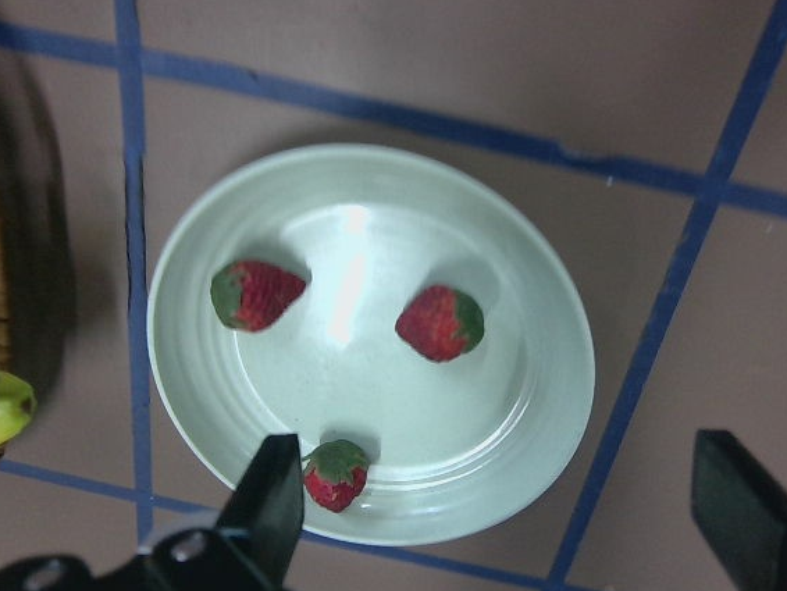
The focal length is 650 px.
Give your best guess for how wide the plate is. 0.194 m
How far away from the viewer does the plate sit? 0.317 m
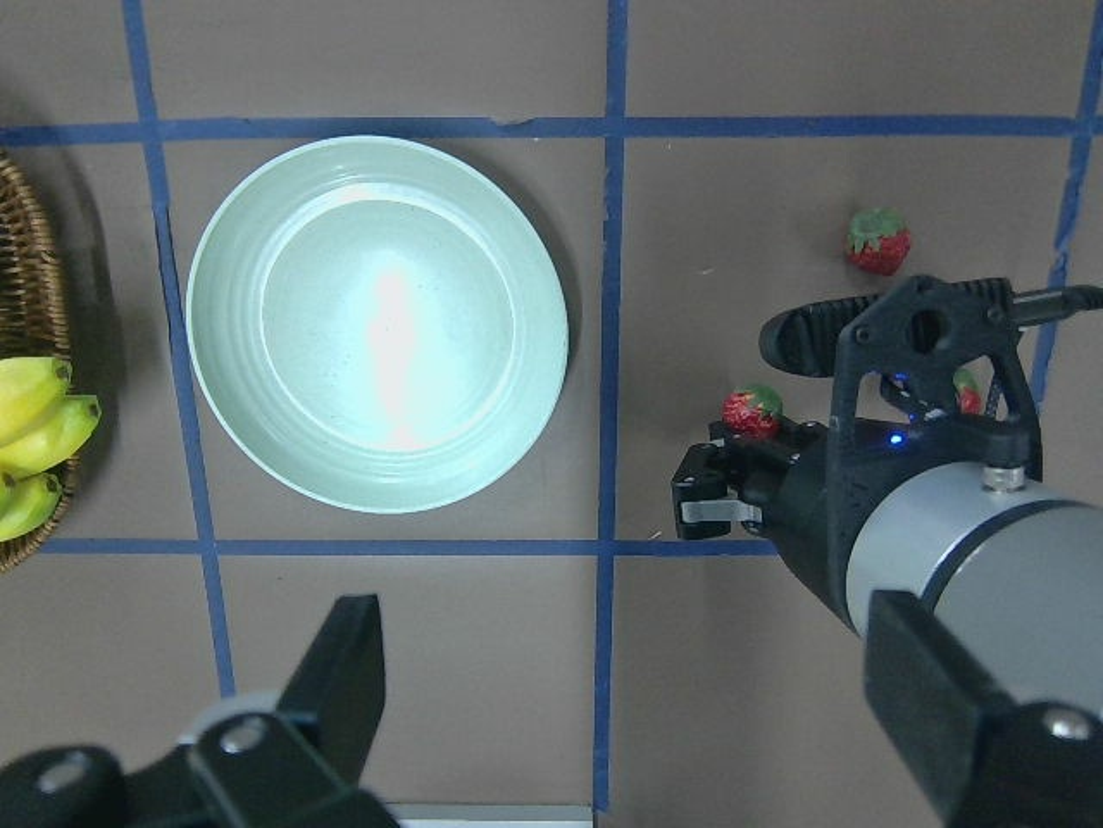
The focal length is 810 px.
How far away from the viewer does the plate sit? 0.435 m
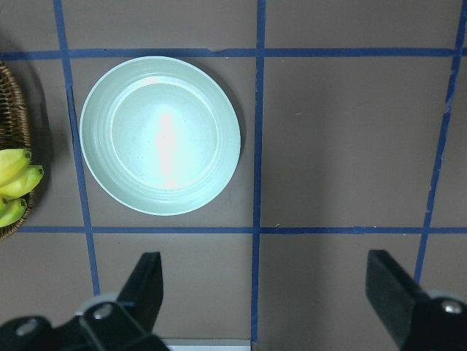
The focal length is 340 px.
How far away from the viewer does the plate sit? 0.437 m
